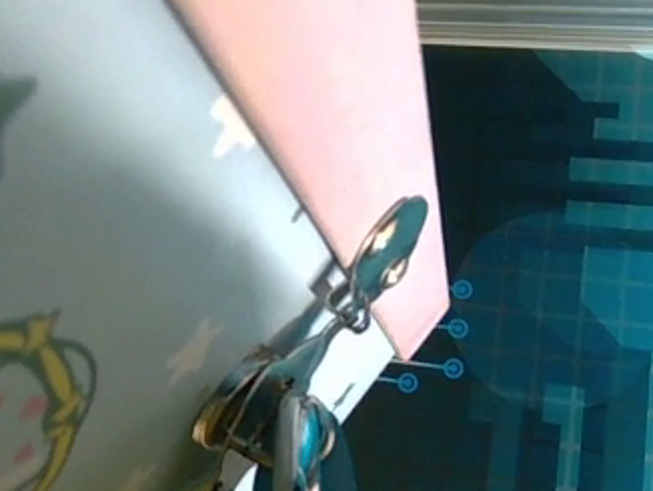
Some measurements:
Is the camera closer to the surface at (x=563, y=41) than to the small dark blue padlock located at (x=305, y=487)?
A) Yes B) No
B

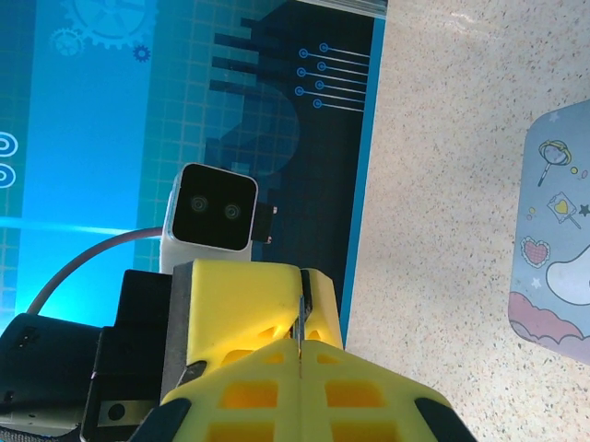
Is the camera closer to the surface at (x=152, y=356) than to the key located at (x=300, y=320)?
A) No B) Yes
A

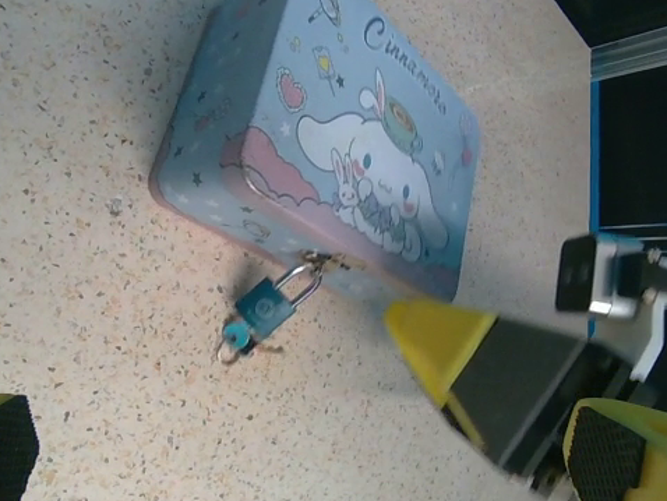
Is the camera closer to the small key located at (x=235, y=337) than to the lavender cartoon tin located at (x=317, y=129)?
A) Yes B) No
B

